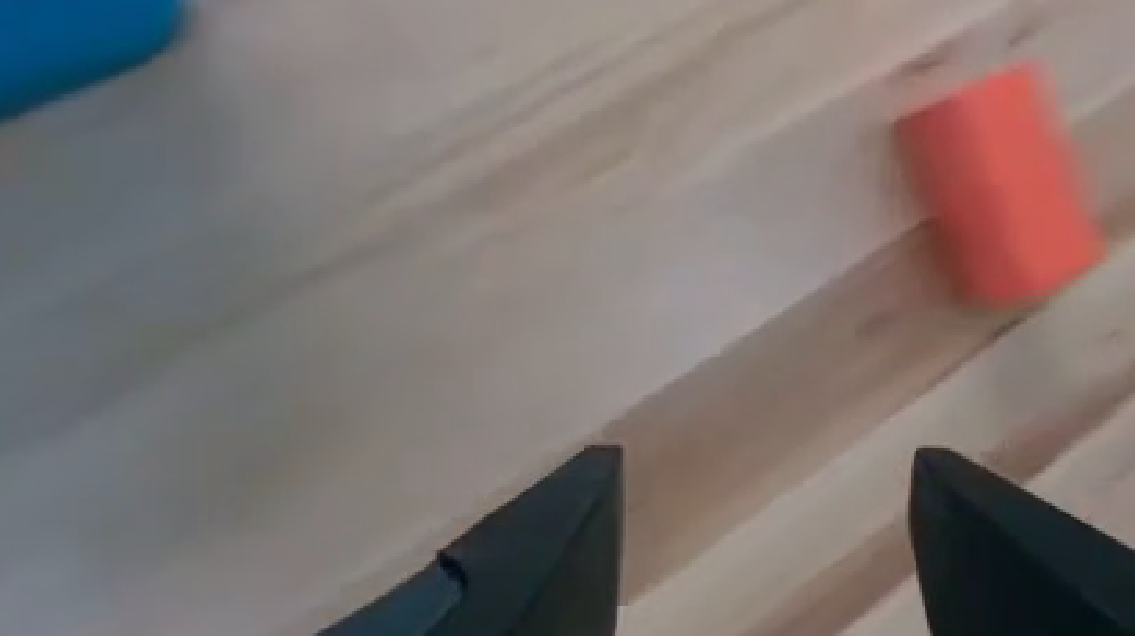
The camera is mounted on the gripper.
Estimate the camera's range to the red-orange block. 245 mm
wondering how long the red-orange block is 62 mm
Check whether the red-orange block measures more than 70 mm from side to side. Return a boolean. false
